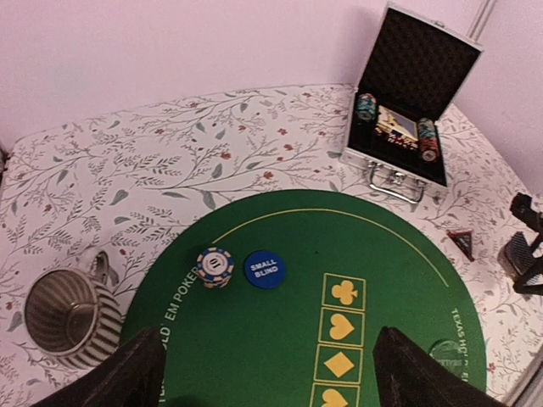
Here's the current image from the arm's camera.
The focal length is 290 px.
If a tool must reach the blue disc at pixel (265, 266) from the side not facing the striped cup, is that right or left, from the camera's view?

right

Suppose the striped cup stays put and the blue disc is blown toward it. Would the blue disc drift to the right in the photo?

no

